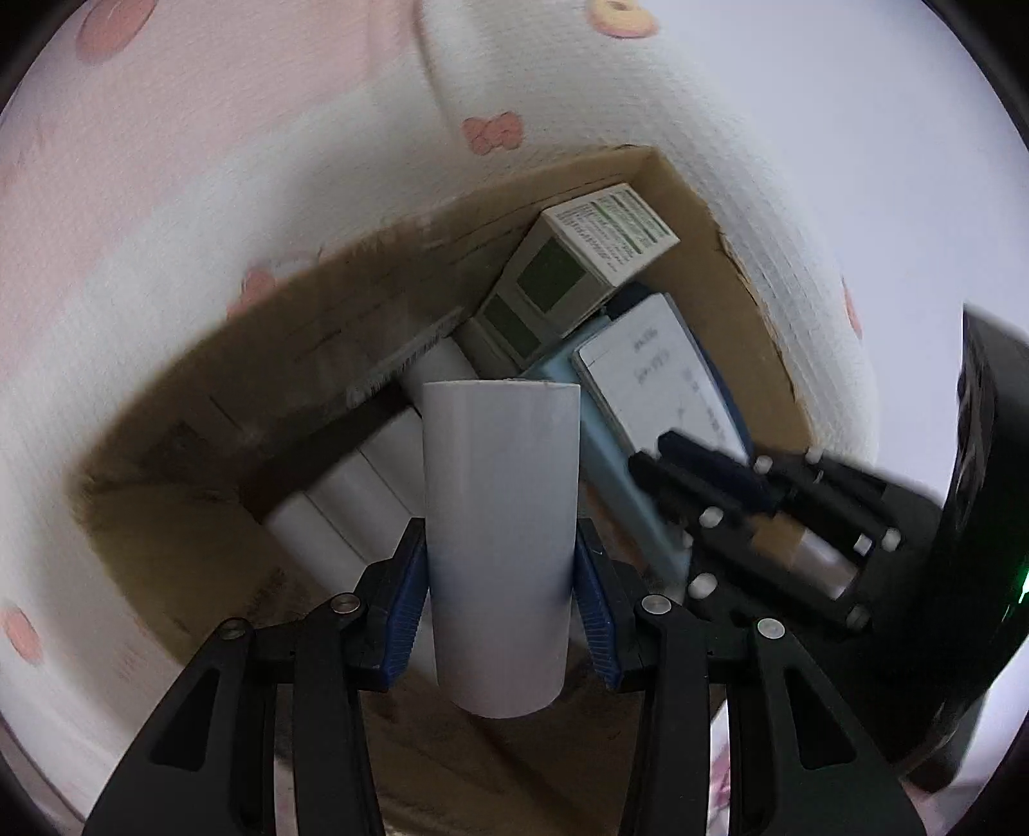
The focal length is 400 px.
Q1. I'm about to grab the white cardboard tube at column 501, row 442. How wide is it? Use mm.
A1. 39 mm

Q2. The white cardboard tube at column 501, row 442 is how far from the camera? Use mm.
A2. 95 mm

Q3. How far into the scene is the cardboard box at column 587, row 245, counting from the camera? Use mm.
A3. 161 mm

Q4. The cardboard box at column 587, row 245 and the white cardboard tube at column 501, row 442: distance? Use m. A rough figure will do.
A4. 0.11 m

